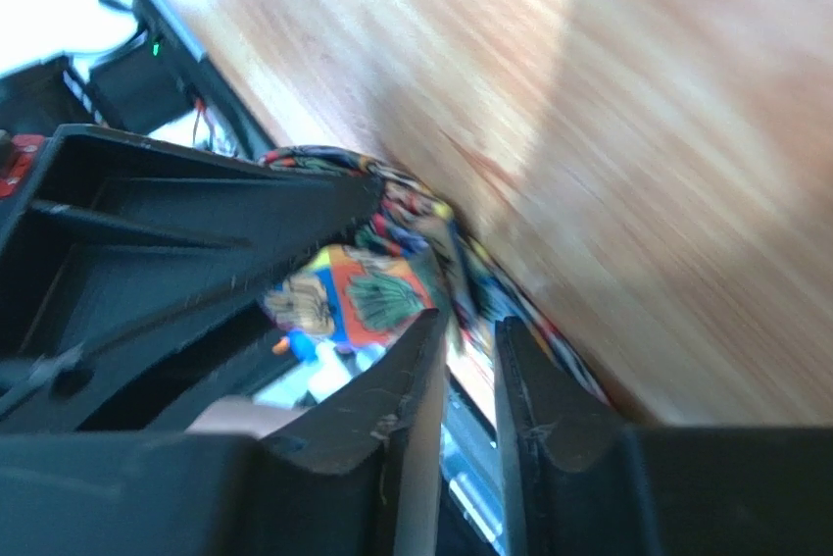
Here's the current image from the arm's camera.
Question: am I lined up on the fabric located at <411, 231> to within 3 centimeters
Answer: Yes.

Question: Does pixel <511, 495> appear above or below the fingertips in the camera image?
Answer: Below.

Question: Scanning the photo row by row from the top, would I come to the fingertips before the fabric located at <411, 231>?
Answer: No.

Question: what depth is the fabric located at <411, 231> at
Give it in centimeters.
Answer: ~15.5 centimeters.

